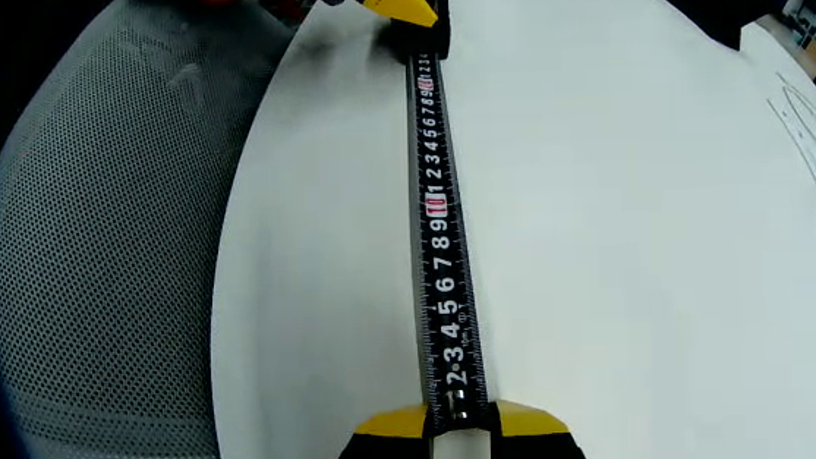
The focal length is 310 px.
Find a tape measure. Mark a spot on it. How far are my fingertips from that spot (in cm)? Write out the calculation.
Where the fingertips would meet: pixel (461, 400), depth ~ 12.5 cm
Tape measure: pixel (449, 335), depth ~ 12.4 cm
Forward = object depth - fingertip depth = 12.4 - 12.5 = -0.1 cm
Right of the fingertips ~ -0.5 cm
Down from the fingertips ~ -3.1 cm
Total distance = sqrt(forward**2 + right**2 + down**2) = sqrt((-0.1)**2 + (-0.5)**2 + (-3.1)**2) = 3.1 cm
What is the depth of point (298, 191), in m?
0.172
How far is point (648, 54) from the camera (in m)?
0.214
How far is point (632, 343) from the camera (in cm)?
13.1
